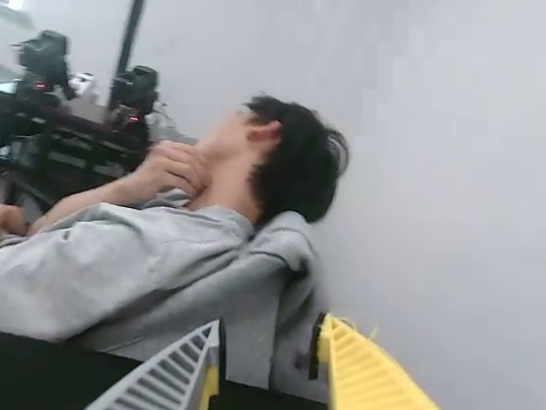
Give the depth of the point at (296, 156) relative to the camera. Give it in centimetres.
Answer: Roughly 63.6 centimetres.
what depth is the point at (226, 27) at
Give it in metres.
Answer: Somewhere near 1.950 metres.
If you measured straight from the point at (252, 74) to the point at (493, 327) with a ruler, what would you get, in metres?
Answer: ~1.495 metres
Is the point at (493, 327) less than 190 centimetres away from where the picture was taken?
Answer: yes
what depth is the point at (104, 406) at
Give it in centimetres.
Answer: The depth is 8.0 centimetres.
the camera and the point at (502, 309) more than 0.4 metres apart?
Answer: yes
